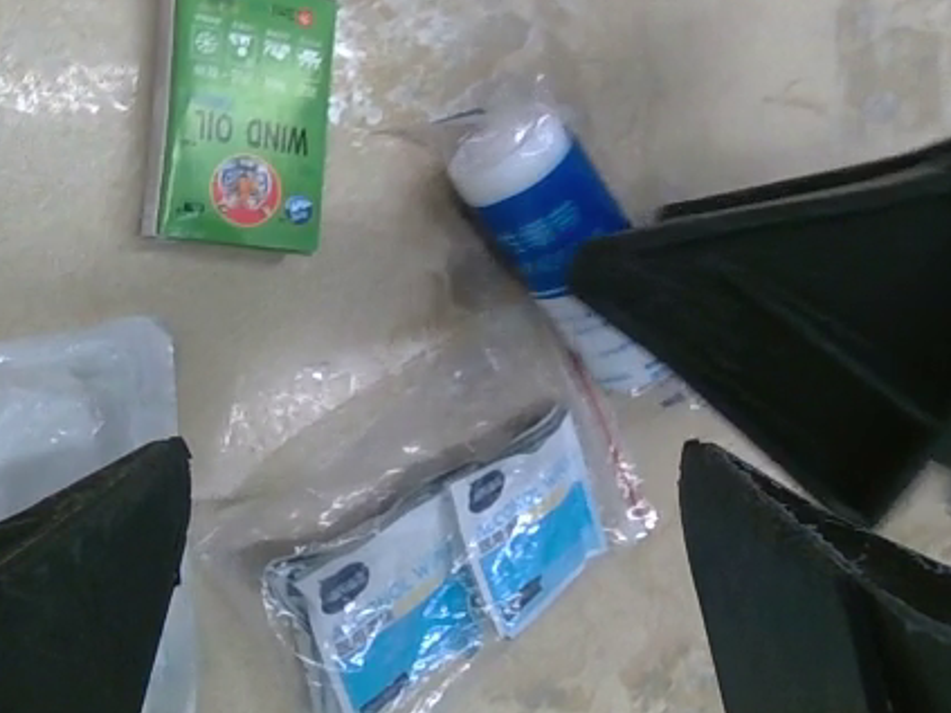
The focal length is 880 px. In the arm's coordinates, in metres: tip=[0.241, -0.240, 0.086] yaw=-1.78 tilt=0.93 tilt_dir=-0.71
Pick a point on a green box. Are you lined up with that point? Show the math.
Green box: at (241, 106)
Where the gripper would land if it went straight down: (274, 400)
Error right in the picture ≈ -0.013 m
Error up in the picture ≈ 0.066 m
Picture right, in the arm's axes = (cos(yaw), sin(yaw)) = (cos(-1.78), sin(-1.78)) = (-0.208, -0.978)
Picture up, in the arm's axes = (-sin(yaw), cos(yaw)) = (0.978, -0.208)
Move = error right × picture right + error up × picture up = -0.013 × (-0.208, -0.978) + 0.066 × (0.978, -0.208) = (0.067, -0.001) m
Goal = tip + move = (0.241, -0.240) + (0.067, -0.001) = (0.308, -0.241) m
Length of the move = √(0.067² + (-0.001)²) = 0.067 m
Lined up (within 0.02 m)? 0.067 ≥ 0.02, so no
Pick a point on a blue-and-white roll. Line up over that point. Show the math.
Blue-and-white roll: at (531, 208)
Where the gripper would land if it went straight down: (274, 400)
Error right in the picture ≈ 0.055 m
Error up in the picture ≈ 0.046 m
Picture right, in the arm's axes = (cos(yaw), sin(yaw)) = (cos(-1.78), sin(-1.78)) = (-0.208, -0.978)
Picture up, in the arm's axes = (-sin(yaw), cos(yaw)) = (0.978, -0.208)
Move = error right × picture right + error up × picture up = 0.055 × (-0.208, -0.978) + 0.046 × (0.978, -0.208) = (0.034, -0.063) m
Goal = tip + move = (0.241, -0.240) + (0.034, -0.063) = (0.275, -0.303) m
Length of the move = √(0.034² + (-0.063)²) = 0.072 m
Already lined up (within 0.02 m)? 0.072 ≥ 0.02, so no
